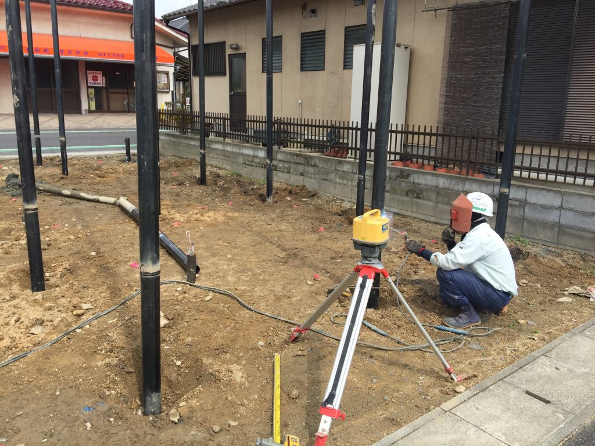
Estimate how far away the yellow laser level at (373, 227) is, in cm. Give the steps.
Endpoints: (352, 226), (389, 226)
Actual size ≈ 24.7 cm
Size in pixels = 389 − 352 = 37 px
Focal length ≈ 490 px
Distance = focal length × actual size ÷ size in pixels = 490 × 24.7 ÷ 37 = 327.1 cm
